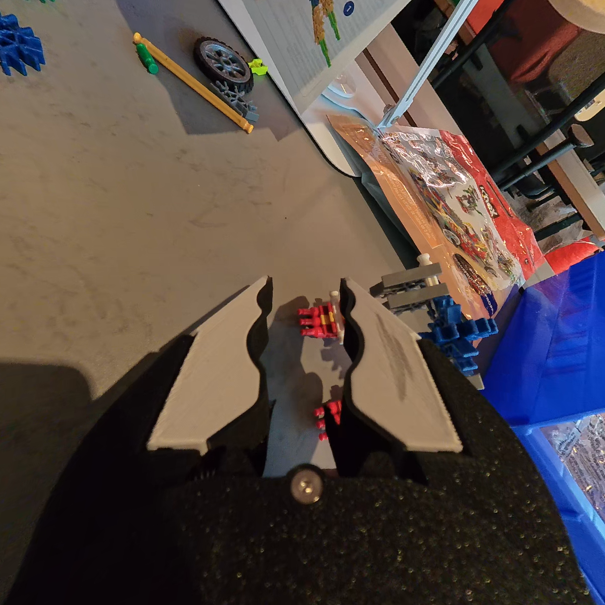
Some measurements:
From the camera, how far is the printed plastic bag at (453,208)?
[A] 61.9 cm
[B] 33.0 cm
B
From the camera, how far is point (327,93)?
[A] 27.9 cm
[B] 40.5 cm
A
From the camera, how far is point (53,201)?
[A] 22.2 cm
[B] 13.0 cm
B
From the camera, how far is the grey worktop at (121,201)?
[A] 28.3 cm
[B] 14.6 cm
B
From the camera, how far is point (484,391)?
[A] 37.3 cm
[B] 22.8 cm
B
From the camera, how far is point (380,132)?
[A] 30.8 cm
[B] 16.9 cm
A
